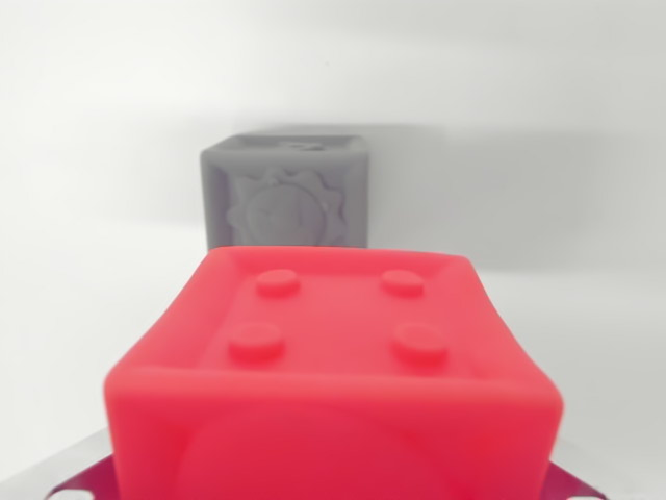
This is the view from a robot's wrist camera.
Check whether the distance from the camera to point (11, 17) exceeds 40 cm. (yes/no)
No.
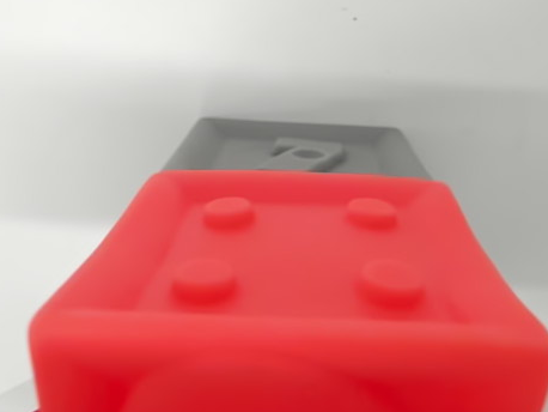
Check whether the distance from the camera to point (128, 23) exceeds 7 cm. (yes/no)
Yes.
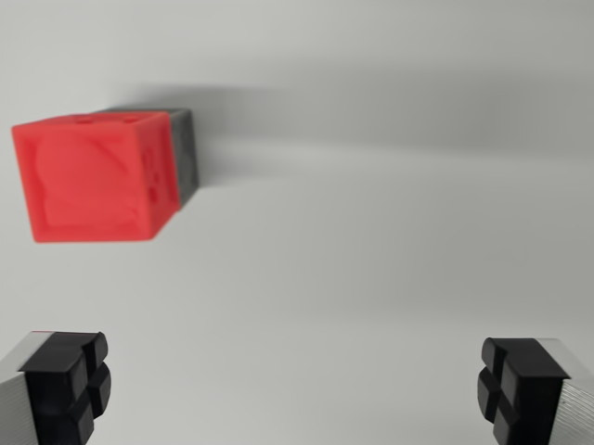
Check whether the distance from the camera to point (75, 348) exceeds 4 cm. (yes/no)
Yes.
